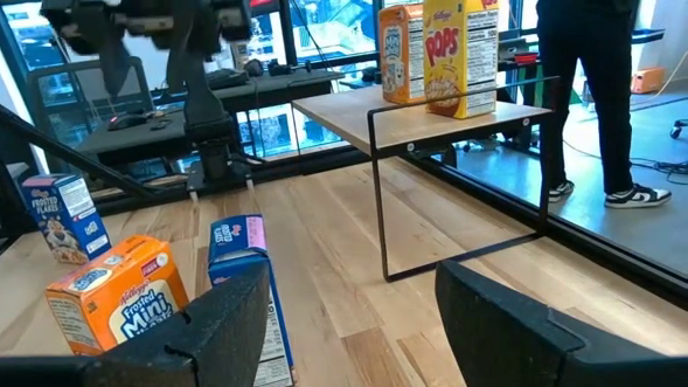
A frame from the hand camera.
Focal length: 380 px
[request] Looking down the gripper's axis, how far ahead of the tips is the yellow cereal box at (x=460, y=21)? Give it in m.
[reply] About 0.311 m.
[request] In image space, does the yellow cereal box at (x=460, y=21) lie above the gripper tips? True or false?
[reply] True.
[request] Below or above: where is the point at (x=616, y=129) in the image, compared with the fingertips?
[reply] Above.
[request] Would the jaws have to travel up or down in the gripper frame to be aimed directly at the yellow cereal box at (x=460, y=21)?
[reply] Up.
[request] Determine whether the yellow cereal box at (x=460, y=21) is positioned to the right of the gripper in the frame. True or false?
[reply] True.
